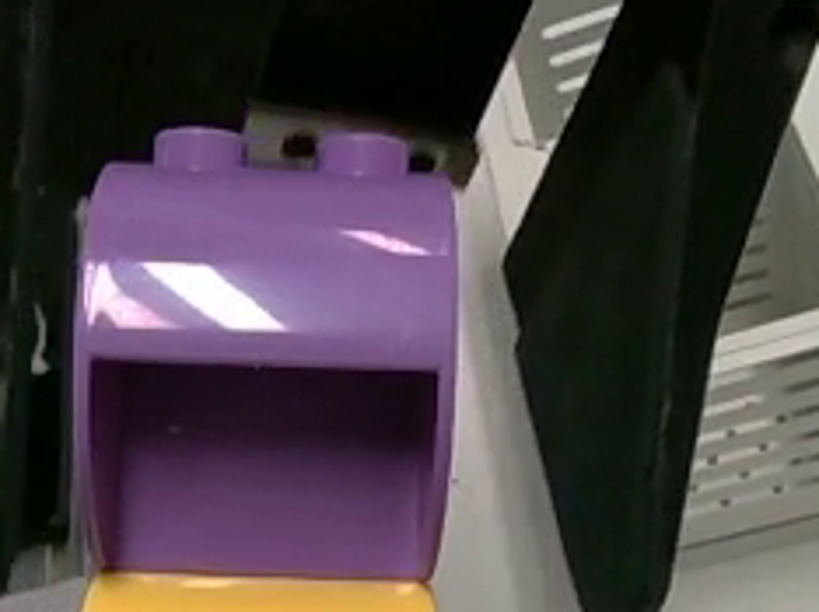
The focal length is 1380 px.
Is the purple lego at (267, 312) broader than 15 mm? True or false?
true
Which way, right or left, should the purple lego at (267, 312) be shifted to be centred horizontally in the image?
right
